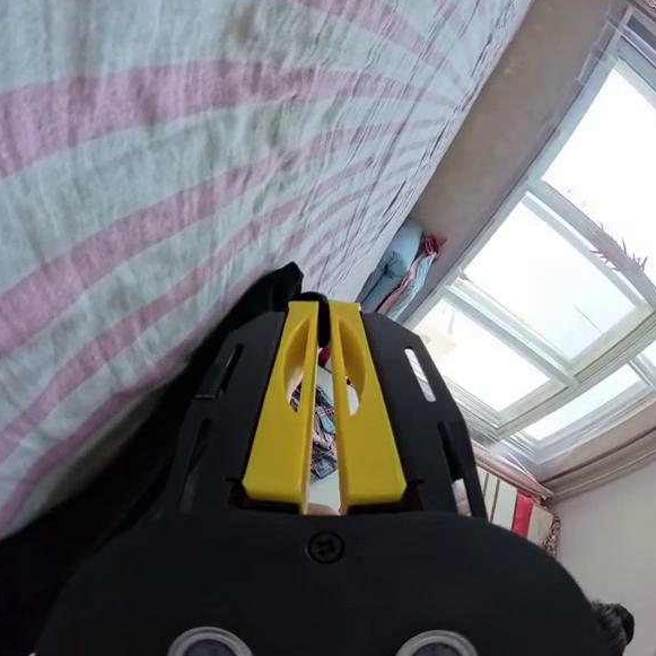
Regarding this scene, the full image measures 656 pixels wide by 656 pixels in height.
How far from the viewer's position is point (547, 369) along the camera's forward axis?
7.848 ft

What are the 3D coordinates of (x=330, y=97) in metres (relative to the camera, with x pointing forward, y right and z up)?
(0.132, 0.002, 0.114)

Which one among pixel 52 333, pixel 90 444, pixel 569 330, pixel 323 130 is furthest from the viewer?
pixel 569 330

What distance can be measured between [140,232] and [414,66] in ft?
0.804

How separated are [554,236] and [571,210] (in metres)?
0.238

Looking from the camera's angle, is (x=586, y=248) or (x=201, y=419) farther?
(x=586, y=248)

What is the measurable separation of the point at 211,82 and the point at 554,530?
3.918 metres

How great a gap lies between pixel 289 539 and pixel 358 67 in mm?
191

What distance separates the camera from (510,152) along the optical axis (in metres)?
1.392

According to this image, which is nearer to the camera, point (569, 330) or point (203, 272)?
point (203, 272)

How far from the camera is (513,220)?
1.840 metres

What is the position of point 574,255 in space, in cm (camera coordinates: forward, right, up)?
(182.3, 174.8, 46.8)

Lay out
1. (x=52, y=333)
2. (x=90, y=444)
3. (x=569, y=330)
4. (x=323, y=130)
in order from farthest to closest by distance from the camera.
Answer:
(x=569, y=330) → (x=323, y=130) → (x=90, y=444) → (x=52, y=333)

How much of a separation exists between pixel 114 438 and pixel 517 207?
227.0 cm

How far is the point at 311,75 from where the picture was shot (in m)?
0.104

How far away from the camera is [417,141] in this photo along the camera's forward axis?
41.4cm

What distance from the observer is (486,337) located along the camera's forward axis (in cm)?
253.5

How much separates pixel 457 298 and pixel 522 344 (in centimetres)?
71.1

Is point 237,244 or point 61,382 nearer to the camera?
point 61,382

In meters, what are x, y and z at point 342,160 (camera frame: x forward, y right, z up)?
(0.215, 0.012, 0.123)

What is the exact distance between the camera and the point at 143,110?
0.183 ft

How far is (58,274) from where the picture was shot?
0.199 feet

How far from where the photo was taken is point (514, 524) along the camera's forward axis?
2277 mm
